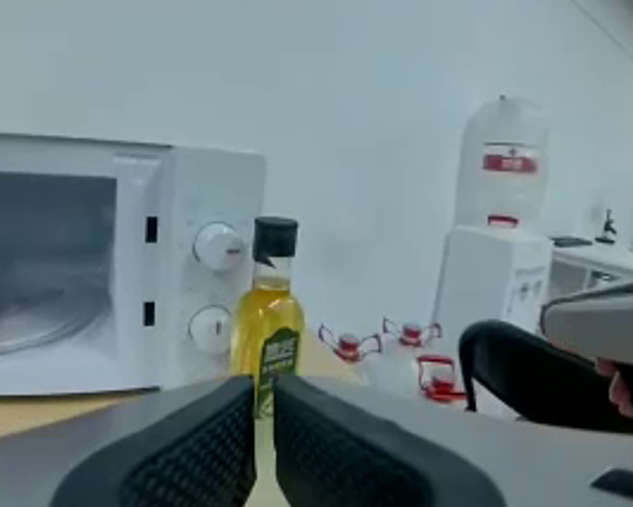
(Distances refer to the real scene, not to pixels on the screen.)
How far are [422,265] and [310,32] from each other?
0.903 metres

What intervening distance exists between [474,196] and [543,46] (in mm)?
991

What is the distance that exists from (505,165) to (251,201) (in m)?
1.182

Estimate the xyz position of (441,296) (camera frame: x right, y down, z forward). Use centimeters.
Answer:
(48.9, 17.2, 140.8)

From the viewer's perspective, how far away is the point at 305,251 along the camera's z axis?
1094mm

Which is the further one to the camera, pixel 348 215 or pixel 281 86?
pixel 348 215

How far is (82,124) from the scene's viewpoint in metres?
0.708

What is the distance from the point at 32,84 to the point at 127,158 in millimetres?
701

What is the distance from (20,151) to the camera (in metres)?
0.208

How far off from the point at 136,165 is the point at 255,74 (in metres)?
0.747

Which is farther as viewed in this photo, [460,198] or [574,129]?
[574,129]

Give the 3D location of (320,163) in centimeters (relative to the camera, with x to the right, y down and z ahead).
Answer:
(1.4, -26.8, 104.5)

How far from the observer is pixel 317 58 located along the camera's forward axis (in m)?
0.958

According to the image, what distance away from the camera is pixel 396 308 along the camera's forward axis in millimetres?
1341

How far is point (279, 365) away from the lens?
275mm

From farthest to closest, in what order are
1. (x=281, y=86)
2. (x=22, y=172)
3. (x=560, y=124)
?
1. (x=560, y=124)
2. (x=281, y=86)
3. (x=22, y=172)

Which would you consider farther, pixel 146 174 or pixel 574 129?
pixel 574 129

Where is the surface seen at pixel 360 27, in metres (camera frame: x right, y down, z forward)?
(0.157, -0.704, 1.001)

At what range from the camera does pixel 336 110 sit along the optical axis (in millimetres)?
1029

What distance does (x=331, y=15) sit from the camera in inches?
37.25

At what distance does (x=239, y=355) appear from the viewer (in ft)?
0.907

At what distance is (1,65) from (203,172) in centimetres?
80.0

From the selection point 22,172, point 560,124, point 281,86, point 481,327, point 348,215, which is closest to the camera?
point 22,172
